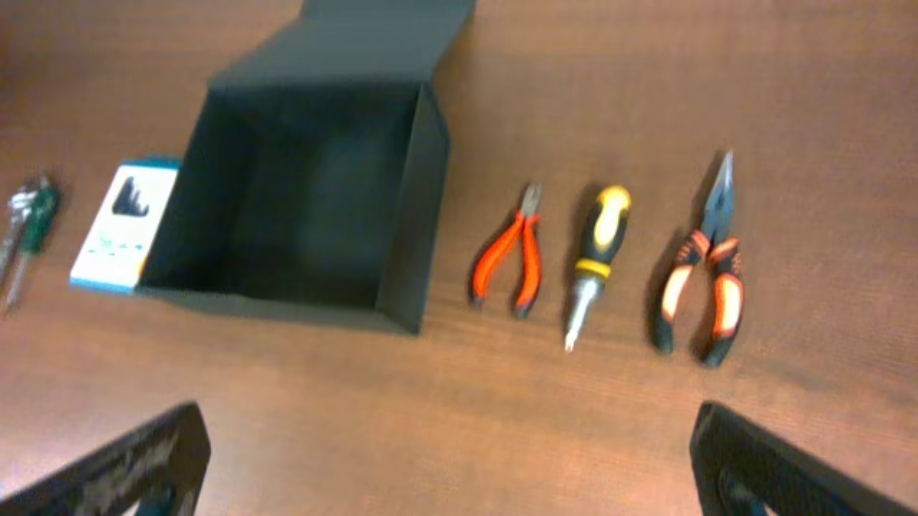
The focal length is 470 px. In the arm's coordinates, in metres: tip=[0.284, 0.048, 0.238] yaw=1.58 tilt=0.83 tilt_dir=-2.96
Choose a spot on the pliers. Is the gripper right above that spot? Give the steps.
Pliers: at (521, 230)
Spot straight below the gripper: (521, 442)
Gap right in the image ≈ 0.007 m
Gap up in the image ≈ 0.160 m
Image right, in the arm's axes = (cos(yaw), sin(yaw)) = (cos(1.58), sin(1.58)) = (-0.009, 1.000)
Image up, in the arm's axes = (-sin(yaw), cos(yaw)) = (-1.000, -0.009)
Move = gap right × image right + gap up × image up = 0.007 × (-0.009, 1.000) + 0.160 × (-1.000, -0.009) = (-0.160, 0.006) m
Target = tip + move = (0.284, 0.048) + (-0.160, 0.006) = (0.124, 0.054) m
Distance to move = √((-0.160)² + 0.006²) = 0.160 m
Lined up (within 0.02 m)? 0.160 ≥ 0.02, so no
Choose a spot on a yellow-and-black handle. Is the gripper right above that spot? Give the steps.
Yellow-and-black handle: at (607, 221)
Spot straight below the gripper: (521, 442)
Gap right in the image ≈ 0.070 m
Gap up in the image ≈ 0.149 m
Image right, in the arm's axes = (cos(yaw), sin(yaw)) = (cos(1.58), sin(1.58)) = (-0.009, 1.000)
Image up, in the arm's axes = (-sin(yaw), cos(yaw)) = (-1.000, -0.009)
Move = gap right × image right + gap up × image up = 0.070 × (-0.009, 1.000) + 0.149 × (-1.000, -0.009) = (-0.150, 0.069) m
Target = tip + move = (0.284, 0.048) + (-0.150, 0.069) = (0.134, 0.117) m
Distance to move = √((-0.150)² + 0.069²) = 0.165 m
Lined up (within 0.02 m)? 0.165 ≥ 0.02, so no
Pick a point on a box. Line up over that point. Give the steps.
Box: at (294, 241)
Spot straight below the gripper: (521, 442)
Gap right in the image ≈ -0.196 m
Gap up in the image ≈ 0.168 m
Image right, in the arm's axes = (cos(yaw), sin(yaw)) = (cos(1.58), sin(1.58)) = (-0.009, 1.000)
Image up, in the arm's axes = (-sin(yaw), cos(yaw)) = (-1.000, -0.009)
Move = gap right × image right + gap up × image up = -0.196 × (-0.009, 1.000) + 0.168 × (-1.000, -0.009) = (-0.166, -0.198) m
Target = tip + move = (0.284, 0.048) + (-0.166, -0.198) = (0.118, -0.150) m
Distance to move = √((-0.166)² + (-0.198)²) = 0.258 m
Lined up before the move (within 0.02 m)? 0.258 ≥ 0.02, so no
